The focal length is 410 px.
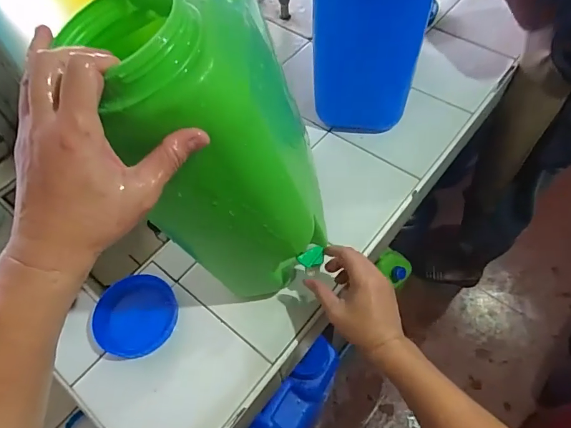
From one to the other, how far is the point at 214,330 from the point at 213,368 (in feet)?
0.176

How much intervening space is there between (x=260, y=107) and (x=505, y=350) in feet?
4.705

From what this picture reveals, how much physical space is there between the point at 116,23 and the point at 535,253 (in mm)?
1769

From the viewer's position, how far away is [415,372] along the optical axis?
1.519 ft

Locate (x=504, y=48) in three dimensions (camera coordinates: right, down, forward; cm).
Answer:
(46.4, -35.2, 87.2)

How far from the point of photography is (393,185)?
75.1 cm

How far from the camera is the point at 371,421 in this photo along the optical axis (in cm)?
134.7

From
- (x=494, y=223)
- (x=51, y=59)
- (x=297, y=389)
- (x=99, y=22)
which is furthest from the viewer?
(x=494, y=223)

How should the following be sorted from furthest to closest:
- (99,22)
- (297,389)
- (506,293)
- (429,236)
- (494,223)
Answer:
(506,293), (429,236), (494,223), (297,389), (99,22)

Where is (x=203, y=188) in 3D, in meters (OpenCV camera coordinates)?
(-0.074, -0.023, 0.372)

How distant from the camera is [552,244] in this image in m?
1.621

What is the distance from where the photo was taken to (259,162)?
0.388m

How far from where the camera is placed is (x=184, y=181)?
0.360 metres

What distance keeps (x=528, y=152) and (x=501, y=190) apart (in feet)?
0.465

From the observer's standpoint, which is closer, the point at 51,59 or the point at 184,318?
the point at 51,59

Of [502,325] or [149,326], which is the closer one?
[149,326]

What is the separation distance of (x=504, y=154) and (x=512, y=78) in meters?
0.186

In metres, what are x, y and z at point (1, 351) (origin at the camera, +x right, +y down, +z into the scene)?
(-0.183, 0.088, 0.265)

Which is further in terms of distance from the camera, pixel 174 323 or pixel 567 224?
pixel 567 224

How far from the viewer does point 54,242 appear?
0.889ft

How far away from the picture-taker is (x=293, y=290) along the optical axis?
24.59 inches

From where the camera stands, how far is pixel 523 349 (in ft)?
4.766

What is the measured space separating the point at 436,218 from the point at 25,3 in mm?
1250
